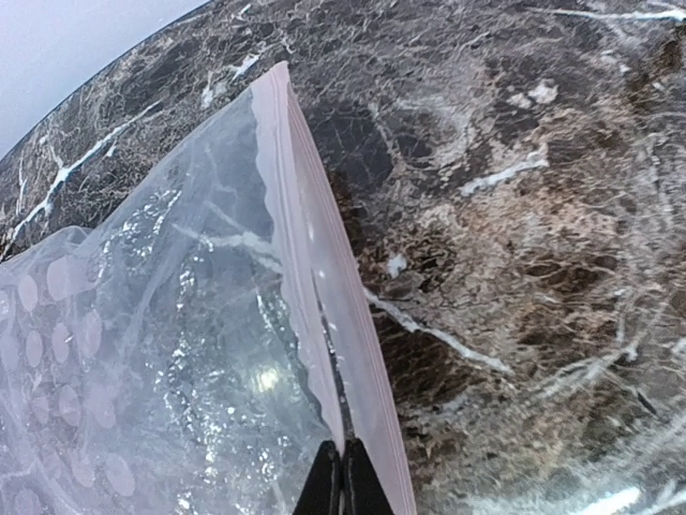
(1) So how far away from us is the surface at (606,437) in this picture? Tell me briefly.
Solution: Looks like 4.2 inches.
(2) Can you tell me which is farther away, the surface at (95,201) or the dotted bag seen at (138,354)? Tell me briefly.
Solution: The more distant is the surface at (95,201).
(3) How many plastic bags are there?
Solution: There is one plastic bag.
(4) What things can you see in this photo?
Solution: I can see a clear plastic zip bag with pale pink spots, a marbled stone-like surface, and the dark tips of a gripper.
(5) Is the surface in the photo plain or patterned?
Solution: It is patterned, with dark brown and grey marbling and white veins.
